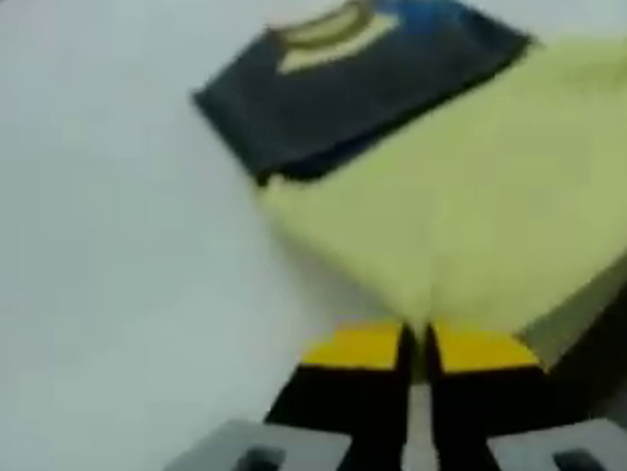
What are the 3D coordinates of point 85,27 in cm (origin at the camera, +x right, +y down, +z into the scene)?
(-37.6, -28.8, 54.0)

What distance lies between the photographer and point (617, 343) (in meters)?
0.228

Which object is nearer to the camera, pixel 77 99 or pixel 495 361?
pixel 495 361

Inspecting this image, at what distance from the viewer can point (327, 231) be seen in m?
0.274

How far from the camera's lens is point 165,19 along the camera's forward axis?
0.506 meters

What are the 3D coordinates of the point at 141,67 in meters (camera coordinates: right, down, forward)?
(-0.213, -0.182, 0.448)

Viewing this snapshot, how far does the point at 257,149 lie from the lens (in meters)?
0.340

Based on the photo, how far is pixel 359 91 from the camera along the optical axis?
1.166ft

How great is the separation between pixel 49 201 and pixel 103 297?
133 millimetres

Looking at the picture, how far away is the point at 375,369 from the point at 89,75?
52.1 cm

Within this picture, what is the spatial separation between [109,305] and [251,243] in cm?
12.2

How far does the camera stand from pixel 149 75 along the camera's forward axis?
436 millimetres

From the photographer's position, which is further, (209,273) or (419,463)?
(209,273)

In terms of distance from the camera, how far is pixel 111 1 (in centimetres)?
57.7

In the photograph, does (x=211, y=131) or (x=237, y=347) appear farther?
(x=211, y=131)

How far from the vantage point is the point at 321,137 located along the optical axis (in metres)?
0.334

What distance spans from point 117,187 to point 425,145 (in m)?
0.265
